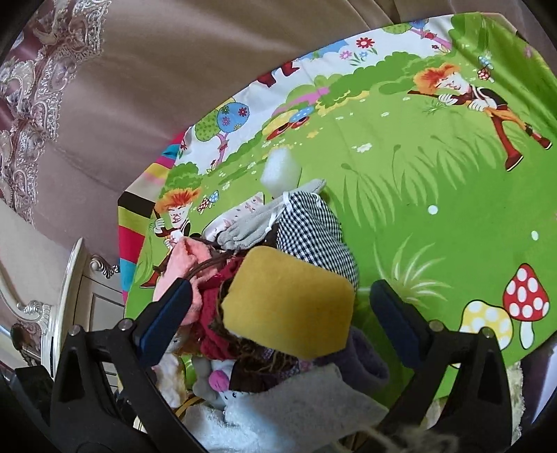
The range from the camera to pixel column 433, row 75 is 239 millimeters.
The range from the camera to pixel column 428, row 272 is 143 millimeters.
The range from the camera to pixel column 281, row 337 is 94 millimeters.
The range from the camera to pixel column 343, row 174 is 250 millimeters.
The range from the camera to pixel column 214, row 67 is 398 millimeters.
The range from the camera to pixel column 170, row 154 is 549 millimeters.
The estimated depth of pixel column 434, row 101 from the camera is 218 millimeters.
